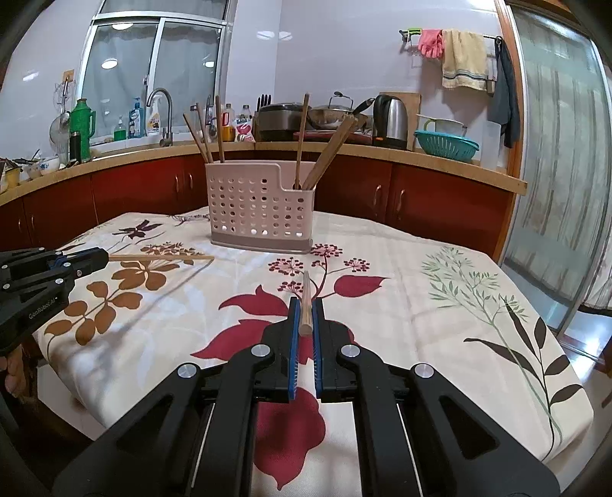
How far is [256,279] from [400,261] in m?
0.24

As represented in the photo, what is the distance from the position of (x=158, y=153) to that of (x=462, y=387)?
3.499ft

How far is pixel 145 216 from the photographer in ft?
1.81

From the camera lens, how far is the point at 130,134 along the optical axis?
1.00 meters

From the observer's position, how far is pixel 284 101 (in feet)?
5.25

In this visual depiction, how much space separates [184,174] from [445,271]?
0.98 meters

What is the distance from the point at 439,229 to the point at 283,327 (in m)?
0.68

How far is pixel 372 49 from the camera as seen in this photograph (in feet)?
3.33

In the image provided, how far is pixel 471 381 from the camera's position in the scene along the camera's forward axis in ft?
0.52

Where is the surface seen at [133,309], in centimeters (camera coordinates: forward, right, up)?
(22.8, -21.6, -7.9)

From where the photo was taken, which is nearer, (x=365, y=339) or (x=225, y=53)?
(x=365, y=339)

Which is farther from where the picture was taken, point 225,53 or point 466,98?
point 225,53

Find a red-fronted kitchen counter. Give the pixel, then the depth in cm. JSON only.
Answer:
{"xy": [421, 191], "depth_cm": 63.6}

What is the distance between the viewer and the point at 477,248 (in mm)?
557

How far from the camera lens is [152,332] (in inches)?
8.00

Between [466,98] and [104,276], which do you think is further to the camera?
[466,98]

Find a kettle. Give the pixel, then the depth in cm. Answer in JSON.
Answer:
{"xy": [390, 118], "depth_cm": 76.5}

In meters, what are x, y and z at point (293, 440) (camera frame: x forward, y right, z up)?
(0.125, -0.009, -0.138)

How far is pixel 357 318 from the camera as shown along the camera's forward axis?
0.830ft
